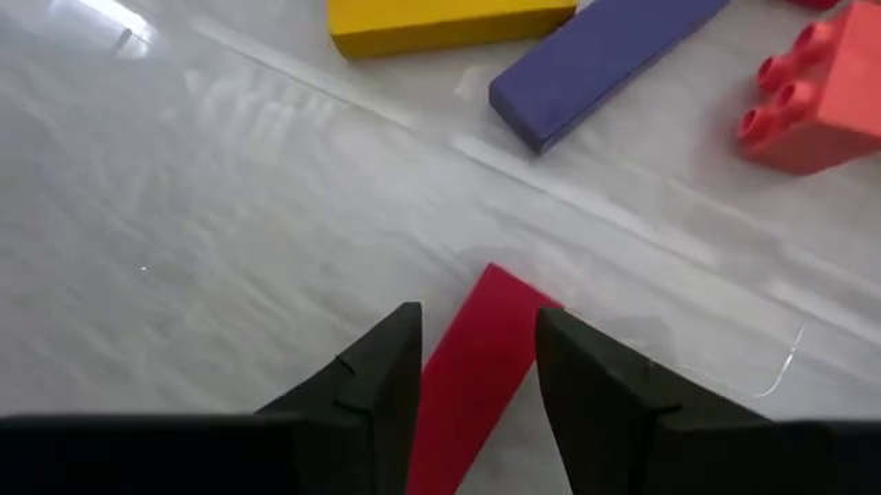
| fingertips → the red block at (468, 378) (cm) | 2 |
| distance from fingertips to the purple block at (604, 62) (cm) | 8 |
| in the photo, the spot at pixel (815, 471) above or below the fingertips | below |
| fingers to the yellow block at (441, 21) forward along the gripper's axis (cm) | 5 |
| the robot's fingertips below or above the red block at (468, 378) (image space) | above |
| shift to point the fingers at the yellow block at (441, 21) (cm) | left: 1; up: 7 |
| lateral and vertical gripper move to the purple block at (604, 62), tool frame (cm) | right: 4; up: 6 |
